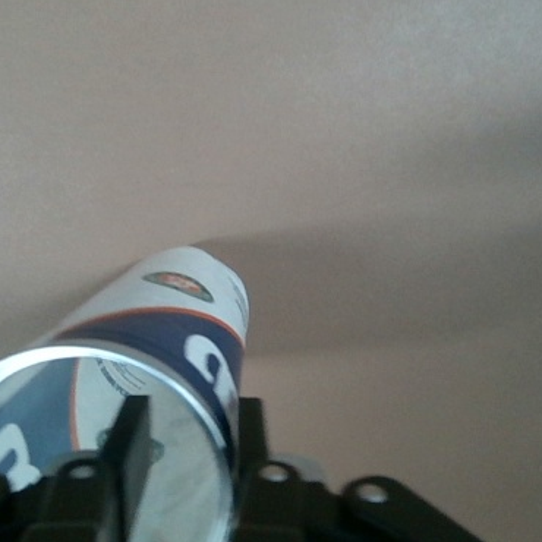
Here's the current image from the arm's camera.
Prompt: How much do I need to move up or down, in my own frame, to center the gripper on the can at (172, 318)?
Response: Up: 1.4 inches

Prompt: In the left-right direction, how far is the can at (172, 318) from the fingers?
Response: Left: 0.3 inches

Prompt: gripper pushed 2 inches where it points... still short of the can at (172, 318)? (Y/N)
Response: N

